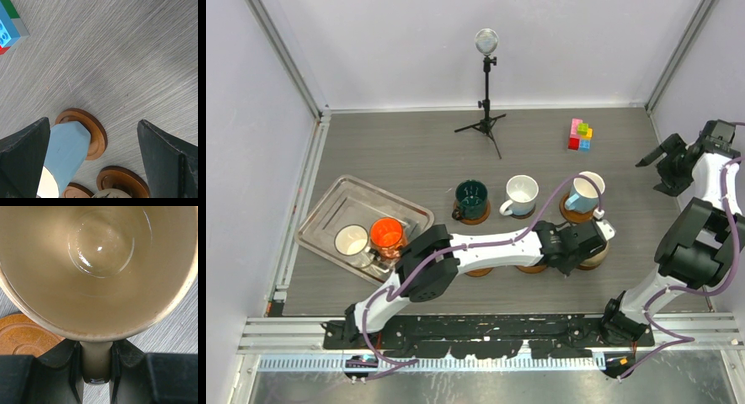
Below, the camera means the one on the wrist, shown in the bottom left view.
(1) What distance along the pointing axis separates the jaws from the beige cup @ (95,268) (centimetres)? Roughly is fine.
Solution: The beige cup @ (95,268): 3 cm.
(2) Would the hand remain short of the brown coaster @ (17,335) following a 3.3 cm forward move along its axis? Yes or no?
Solution: No.
(3) Camera view: the brown coaster @ (17,335) left or right of the gripper?
Solution: That's left.
